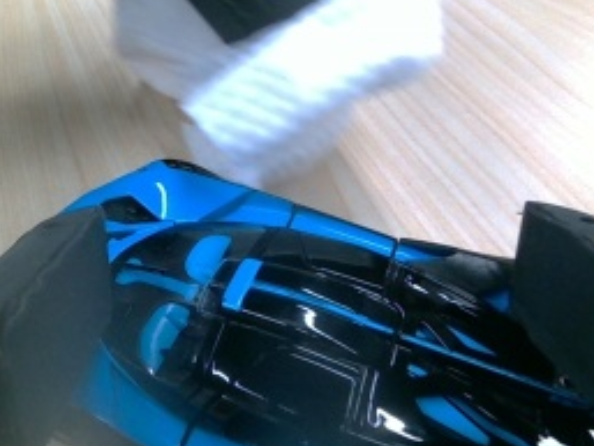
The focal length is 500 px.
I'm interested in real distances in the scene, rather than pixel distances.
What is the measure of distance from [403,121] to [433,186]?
0.100 ft

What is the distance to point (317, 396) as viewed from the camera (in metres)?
0.086

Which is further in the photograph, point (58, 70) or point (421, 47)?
point (58, 70)

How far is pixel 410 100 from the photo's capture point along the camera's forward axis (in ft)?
0.600

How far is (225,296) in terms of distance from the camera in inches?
3.71

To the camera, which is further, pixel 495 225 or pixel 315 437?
pixel 495 225

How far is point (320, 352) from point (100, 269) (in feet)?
0.131

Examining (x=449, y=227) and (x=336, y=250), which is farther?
(x=449, y=227)

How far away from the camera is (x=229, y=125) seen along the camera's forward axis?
0.359 feet

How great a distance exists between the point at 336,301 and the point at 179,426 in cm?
3.5

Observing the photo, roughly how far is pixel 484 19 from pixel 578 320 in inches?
7.05

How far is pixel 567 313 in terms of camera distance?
7.6 centimetres

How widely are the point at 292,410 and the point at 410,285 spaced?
0.033 m

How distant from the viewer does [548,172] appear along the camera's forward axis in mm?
162

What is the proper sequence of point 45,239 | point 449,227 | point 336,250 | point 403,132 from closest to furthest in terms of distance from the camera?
point 45,239, point 336,250, point 449,227, point 403,132

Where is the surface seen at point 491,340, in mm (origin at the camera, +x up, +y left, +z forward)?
(-19, -31, 85)

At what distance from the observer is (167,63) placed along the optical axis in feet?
0.447

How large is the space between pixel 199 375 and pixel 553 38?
7.87 inches

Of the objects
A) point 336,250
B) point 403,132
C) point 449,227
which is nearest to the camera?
point 336,250

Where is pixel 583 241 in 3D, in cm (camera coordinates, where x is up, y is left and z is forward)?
(-0.3, -4.1, 7.4)

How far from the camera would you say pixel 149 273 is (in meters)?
0.099

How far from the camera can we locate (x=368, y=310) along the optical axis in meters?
0.094

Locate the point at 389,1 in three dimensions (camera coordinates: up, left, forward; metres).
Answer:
(0.048, -0.020, 0.109)
